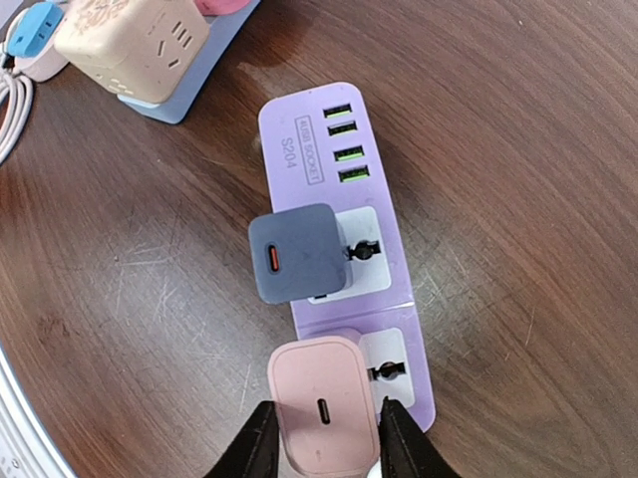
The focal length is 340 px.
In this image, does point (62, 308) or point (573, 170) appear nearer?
point (573, 170)

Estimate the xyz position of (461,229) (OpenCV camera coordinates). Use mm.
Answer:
(67, -4, 157)

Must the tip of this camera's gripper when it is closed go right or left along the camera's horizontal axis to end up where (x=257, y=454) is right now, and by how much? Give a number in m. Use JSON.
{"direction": "left", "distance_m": 0.017}

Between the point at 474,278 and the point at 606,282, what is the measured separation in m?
0.085

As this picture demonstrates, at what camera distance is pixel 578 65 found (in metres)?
0.160

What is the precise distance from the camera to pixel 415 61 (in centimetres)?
17.4

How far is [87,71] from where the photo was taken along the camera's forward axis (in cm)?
13.1

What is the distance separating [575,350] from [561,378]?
17mm

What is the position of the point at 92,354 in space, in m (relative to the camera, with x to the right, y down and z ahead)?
(-0.151, 0.077, 0.176)

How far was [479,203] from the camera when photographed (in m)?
0.158

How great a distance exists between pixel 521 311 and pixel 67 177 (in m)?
0.307

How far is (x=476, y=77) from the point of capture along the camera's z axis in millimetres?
168

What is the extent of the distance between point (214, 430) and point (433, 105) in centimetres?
21.5

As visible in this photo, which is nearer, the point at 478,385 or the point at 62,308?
the point at 478,385

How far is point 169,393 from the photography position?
16.5 centimetres

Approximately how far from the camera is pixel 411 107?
170 mm

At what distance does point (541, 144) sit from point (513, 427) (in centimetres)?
15.4

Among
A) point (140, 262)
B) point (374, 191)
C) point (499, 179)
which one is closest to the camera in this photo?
point (374, 191)

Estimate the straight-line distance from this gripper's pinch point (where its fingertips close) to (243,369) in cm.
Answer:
8.3

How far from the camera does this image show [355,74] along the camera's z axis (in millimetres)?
178

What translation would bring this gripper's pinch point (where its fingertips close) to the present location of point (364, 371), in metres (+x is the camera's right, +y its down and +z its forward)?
(0.009, -0.018, -0.006)

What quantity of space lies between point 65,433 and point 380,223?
0.878 feet

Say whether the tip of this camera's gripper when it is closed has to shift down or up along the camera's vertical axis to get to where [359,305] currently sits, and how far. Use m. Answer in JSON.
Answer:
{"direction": "up", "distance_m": 0.028}

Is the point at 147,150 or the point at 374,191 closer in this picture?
the point at 374,191

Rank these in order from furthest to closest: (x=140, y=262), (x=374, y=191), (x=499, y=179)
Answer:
(x=140, y=262)
(x=499, y=179)
(x=374, y=191)

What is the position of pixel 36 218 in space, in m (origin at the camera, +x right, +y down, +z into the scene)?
(-0.228, -0.015, 0.201)

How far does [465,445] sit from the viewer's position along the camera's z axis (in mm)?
140
